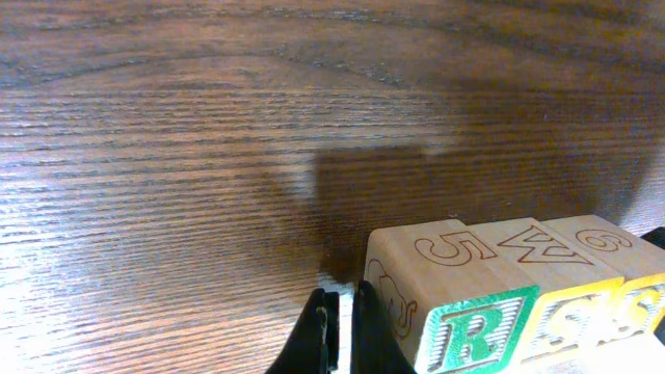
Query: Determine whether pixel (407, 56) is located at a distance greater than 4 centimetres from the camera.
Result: yes
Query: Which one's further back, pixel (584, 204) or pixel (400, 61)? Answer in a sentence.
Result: Between pixel (584, 204) and pixel (400, 61), the object deeper in the scene is pixel (584, 204).
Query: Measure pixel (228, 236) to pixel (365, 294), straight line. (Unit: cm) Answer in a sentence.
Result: distance from pixel (228, 236) to pixel (365, 294) is roughly 4 centimetres
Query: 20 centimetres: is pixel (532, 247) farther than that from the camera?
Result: no
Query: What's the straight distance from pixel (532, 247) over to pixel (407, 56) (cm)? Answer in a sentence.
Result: The real-world distance between pixel (532, 247) and pixel (407, 56) is approximately 6 centimetres.
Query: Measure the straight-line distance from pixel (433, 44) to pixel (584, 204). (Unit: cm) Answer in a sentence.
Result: As the crow flies, pixel (433, 44) to pixel (584, 204) is 9 centimetres.
